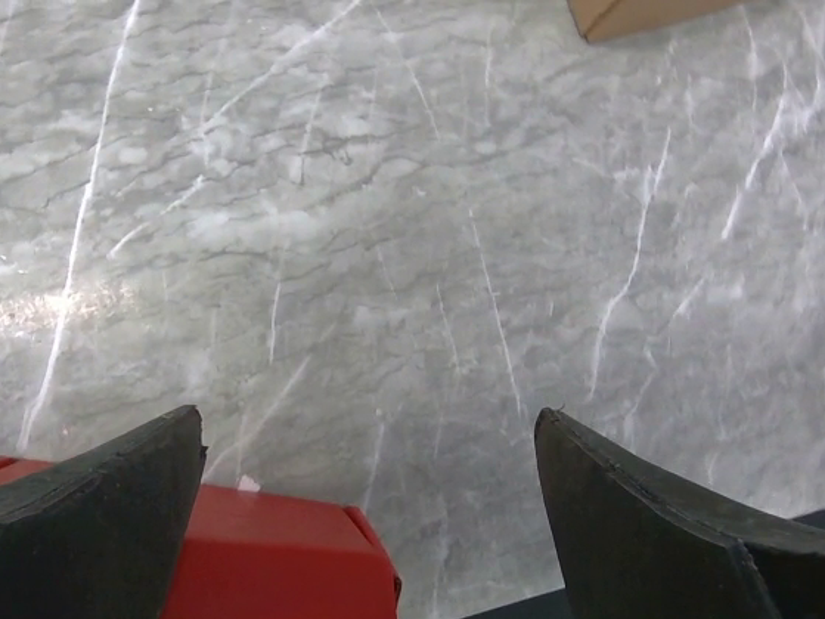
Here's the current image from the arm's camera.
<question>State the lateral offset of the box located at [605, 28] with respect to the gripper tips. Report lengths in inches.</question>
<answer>Approximately 3.9 in to the right.</answer>
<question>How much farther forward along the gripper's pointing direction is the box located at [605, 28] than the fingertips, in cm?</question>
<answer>19.0 cm ahead.</answer>
